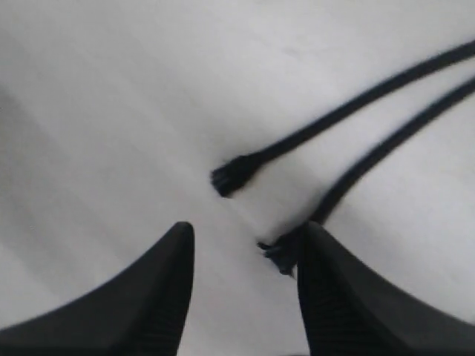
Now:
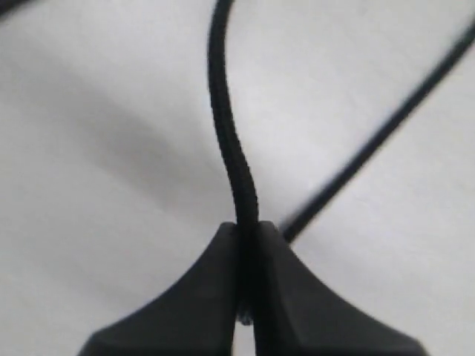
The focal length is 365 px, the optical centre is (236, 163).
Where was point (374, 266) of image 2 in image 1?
out of view
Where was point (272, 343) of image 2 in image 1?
on the gripper
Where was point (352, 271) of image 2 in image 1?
out of view
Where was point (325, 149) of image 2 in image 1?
out of view
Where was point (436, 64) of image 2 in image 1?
out of view
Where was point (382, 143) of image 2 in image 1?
out of view
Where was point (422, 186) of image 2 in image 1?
out of view
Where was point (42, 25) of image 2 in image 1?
[316, 67]
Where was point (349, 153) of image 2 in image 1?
out of view
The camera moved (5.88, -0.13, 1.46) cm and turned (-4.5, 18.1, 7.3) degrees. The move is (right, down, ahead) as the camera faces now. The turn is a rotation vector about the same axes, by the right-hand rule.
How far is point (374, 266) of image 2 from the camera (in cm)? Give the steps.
Match in image 1: out of view, so can't triangulate
Depth ≈ 21.2 cm
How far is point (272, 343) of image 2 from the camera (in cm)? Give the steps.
Match in image 1: it moves with the camera, so can't triangulate
Depth ≈ 6.8 cm
